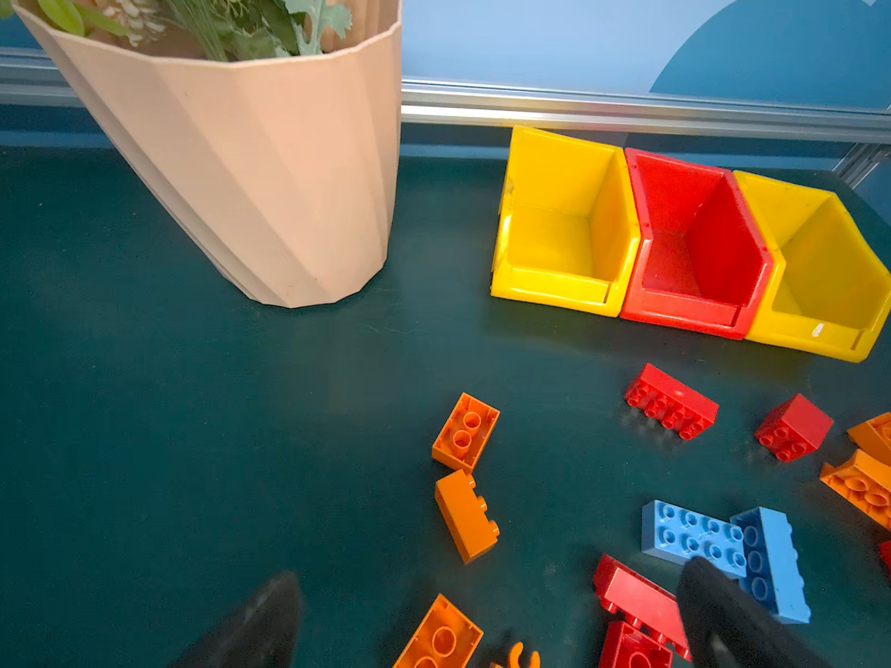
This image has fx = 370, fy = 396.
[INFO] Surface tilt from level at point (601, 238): 87 deg
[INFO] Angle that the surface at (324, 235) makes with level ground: 85 deg
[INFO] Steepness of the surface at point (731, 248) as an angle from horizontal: 87 deg
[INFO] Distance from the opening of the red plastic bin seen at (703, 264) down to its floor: 7.5 centimeters
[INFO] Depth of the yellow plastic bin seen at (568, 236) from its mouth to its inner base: 7.4 centimeters
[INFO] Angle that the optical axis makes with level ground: 53 deg
